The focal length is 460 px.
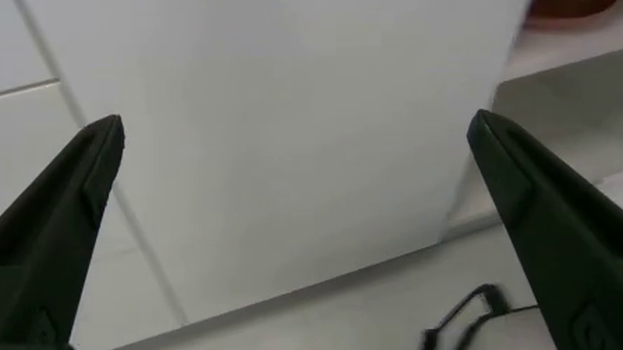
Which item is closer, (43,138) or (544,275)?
(544,275)

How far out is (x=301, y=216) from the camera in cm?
50.6

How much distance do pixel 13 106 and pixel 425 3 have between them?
304mm

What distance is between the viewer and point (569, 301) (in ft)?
0.31

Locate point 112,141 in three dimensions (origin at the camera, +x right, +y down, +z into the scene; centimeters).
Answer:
(-5.2, -0.9, 11.3)

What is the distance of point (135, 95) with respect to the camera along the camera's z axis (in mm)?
302

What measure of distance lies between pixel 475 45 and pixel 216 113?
0.787 ft

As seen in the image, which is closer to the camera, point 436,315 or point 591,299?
point 591,299

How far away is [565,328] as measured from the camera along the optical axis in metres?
0.10

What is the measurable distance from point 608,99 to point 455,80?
0.46 metres

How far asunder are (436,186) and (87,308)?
0.43 m

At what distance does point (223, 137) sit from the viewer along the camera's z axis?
0.37 meters

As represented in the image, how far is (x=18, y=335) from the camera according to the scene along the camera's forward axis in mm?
69

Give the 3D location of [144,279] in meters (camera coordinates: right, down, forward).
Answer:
(-0.180, 0.112, 0.477)

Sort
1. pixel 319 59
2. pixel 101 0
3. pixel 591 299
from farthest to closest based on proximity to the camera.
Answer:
pixel 319 59
pixel 101 0
pixel 591 299

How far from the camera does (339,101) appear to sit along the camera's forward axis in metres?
0.39

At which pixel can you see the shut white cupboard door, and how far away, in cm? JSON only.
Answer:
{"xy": [240, 66], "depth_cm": 32.2}

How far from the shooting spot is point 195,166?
0.38 m
